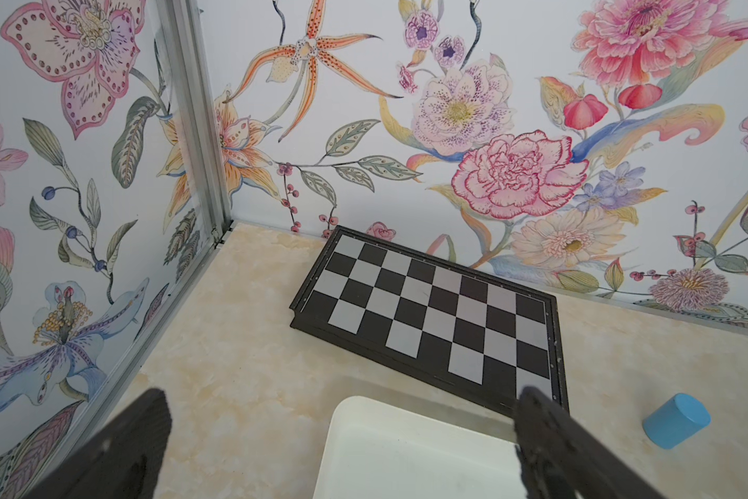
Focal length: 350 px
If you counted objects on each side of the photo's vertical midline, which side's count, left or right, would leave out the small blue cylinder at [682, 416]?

Left

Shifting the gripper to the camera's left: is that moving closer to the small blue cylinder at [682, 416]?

No

